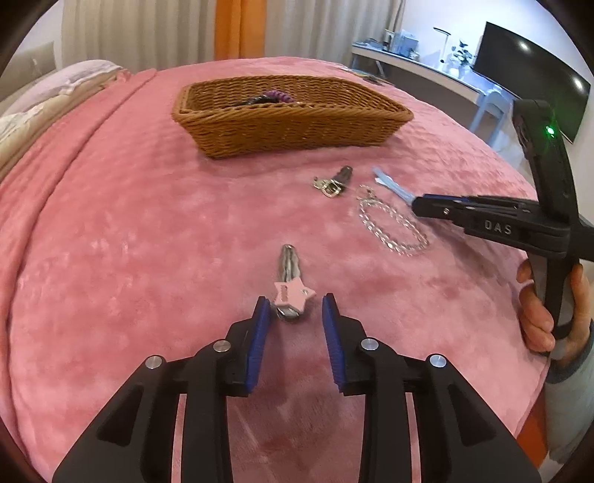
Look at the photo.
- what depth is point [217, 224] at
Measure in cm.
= 16.3
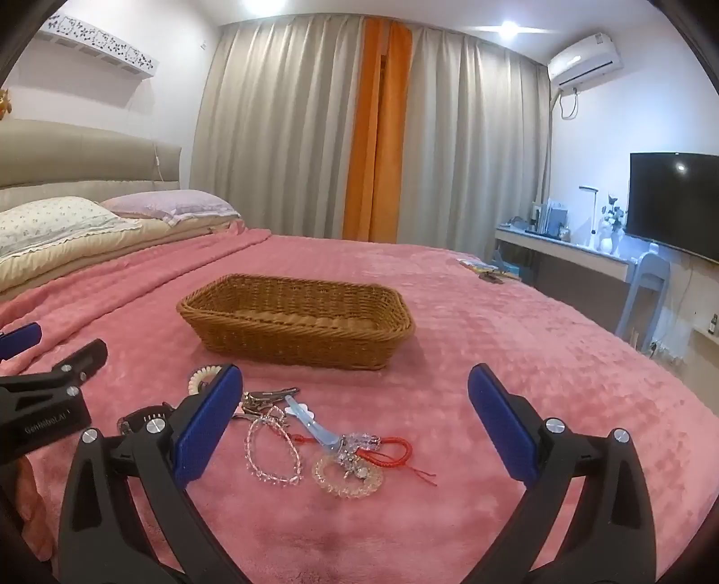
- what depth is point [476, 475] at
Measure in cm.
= 16.9
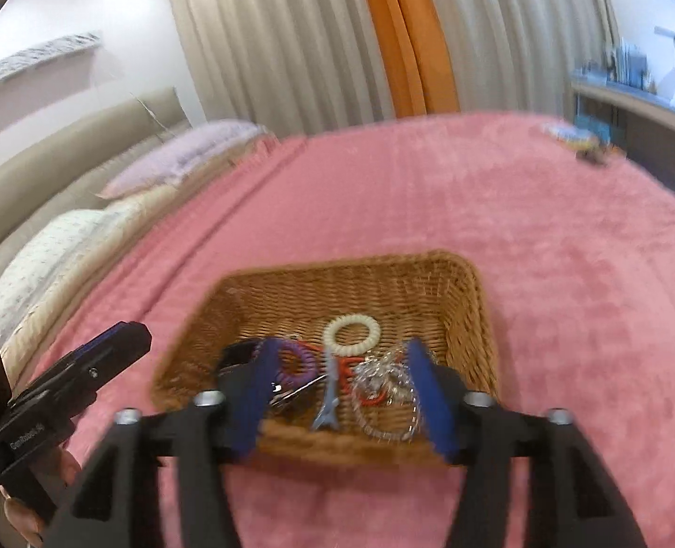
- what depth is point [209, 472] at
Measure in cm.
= 5.3
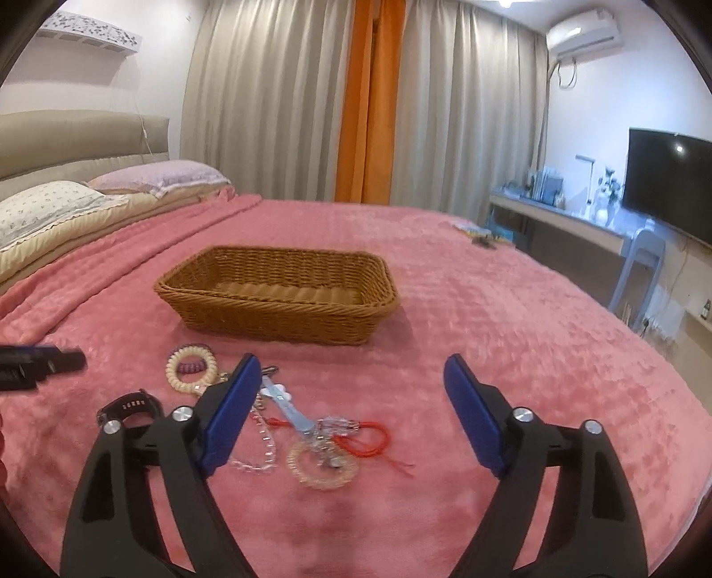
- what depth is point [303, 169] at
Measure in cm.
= 192.6
